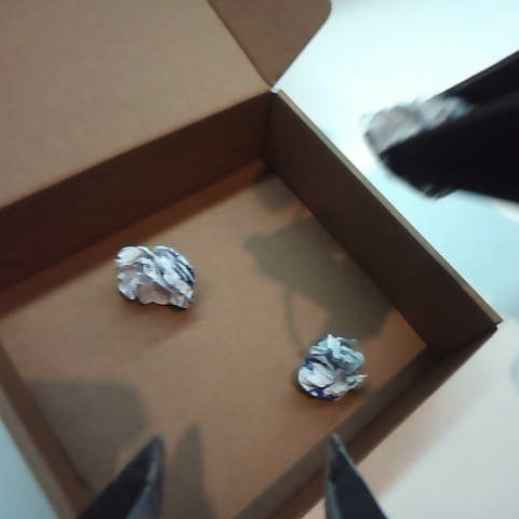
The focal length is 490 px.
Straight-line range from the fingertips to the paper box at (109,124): 22.1 cm.
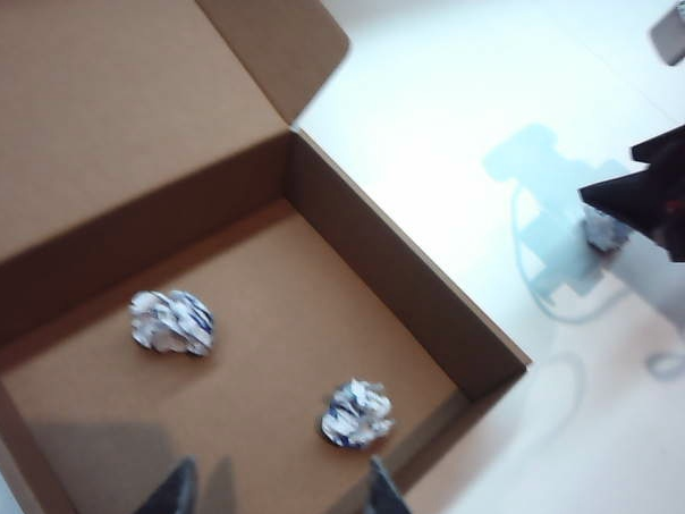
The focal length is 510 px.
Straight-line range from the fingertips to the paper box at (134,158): 22.4 cm.
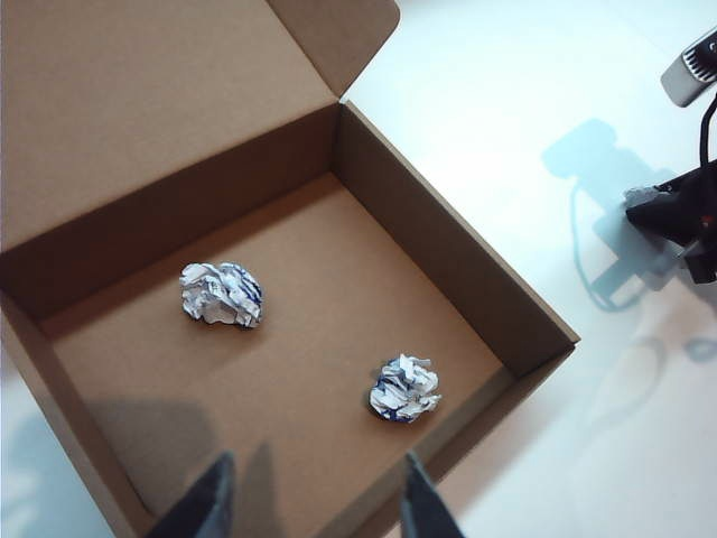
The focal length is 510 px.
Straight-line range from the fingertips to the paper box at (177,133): 22.2 cm.
